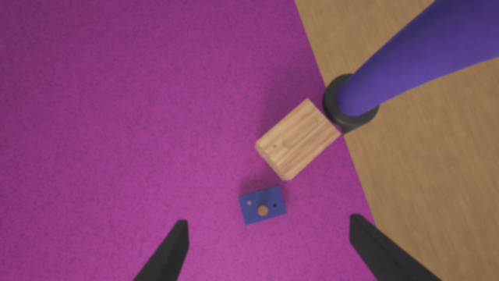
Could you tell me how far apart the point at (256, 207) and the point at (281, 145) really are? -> 10.4 cm
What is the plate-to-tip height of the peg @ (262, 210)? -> 3.0 cm
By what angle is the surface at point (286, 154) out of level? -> 0°
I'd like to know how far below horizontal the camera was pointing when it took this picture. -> 80°
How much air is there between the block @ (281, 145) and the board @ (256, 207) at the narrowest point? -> 1.1 cm
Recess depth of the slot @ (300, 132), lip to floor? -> 0.4 cm
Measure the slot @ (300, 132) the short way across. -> 2.0 cm
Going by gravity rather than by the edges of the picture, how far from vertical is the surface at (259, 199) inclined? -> 90°
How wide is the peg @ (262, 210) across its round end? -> 1.4 cm
